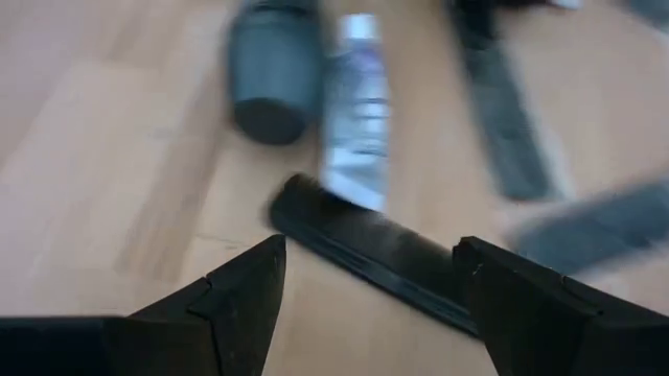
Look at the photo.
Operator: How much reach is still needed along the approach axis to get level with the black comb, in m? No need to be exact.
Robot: 0.03 m
